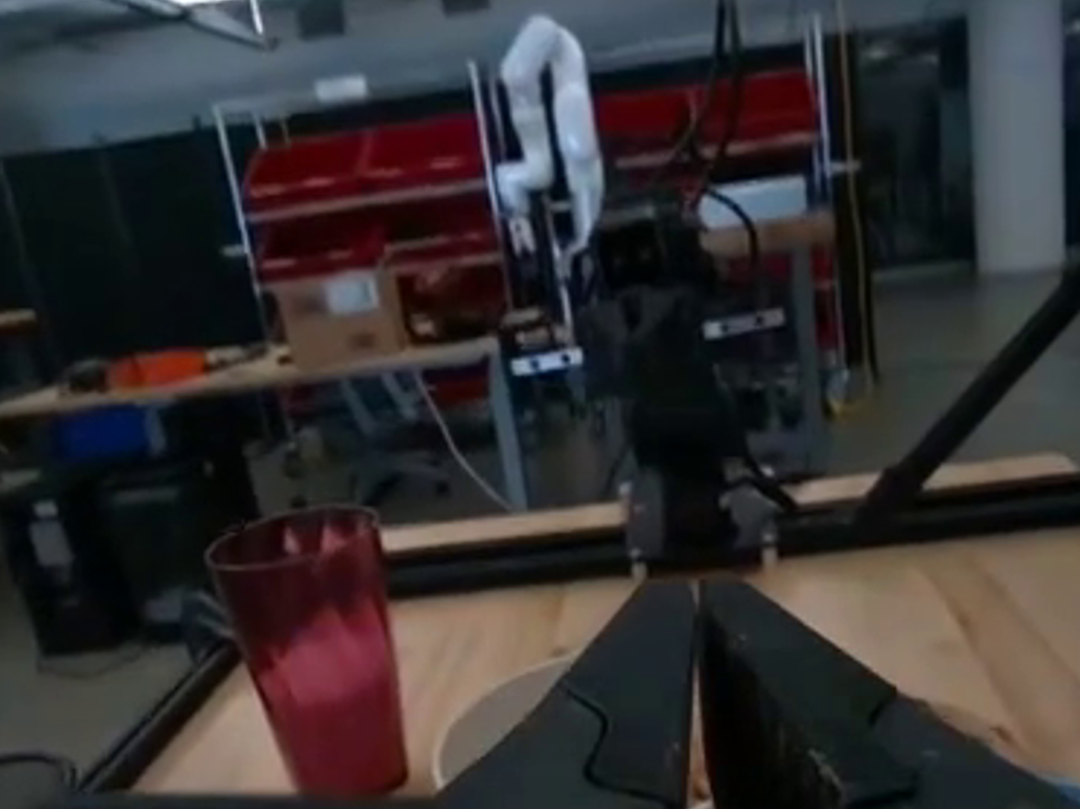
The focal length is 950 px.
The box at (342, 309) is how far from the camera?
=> about 2.747 metres
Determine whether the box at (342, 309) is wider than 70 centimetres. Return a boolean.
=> false
